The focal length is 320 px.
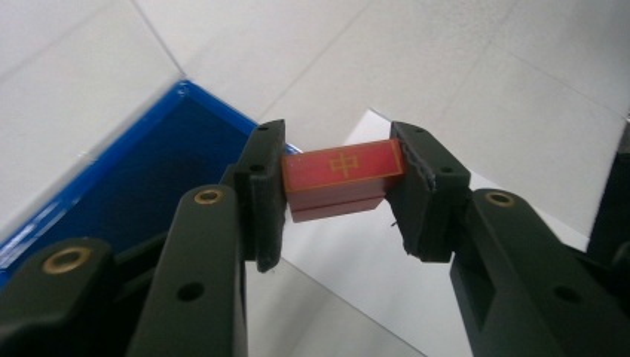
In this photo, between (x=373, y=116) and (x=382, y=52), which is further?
(x=382, y=52)

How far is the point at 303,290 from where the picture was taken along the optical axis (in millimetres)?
162

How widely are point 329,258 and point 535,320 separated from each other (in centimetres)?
12.9

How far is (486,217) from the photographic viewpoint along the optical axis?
6.0 centimetres

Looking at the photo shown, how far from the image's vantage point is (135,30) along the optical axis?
217 mm

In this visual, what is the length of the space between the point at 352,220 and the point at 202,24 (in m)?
0.171

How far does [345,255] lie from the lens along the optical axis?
17.0 cm

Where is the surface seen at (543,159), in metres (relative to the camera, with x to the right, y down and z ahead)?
(0.146, -0.012, 0.206)

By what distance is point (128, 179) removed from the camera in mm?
162

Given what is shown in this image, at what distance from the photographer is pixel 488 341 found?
0.059m

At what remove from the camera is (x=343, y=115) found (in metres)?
0.205

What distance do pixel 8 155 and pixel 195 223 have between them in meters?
0.186

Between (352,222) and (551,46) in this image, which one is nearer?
(352,222)

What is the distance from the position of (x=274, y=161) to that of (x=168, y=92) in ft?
0.430

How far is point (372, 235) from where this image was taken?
0.576 ft

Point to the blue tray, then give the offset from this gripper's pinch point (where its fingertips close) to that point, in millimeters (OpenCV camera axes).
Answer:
(112, 185), offset (-106, 8, 52)

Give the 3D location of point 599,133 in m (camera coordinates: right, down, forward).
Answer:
(0.195, -0.031, 0.219)

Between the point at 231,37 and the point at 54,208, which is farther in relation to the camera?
the point at 231,37
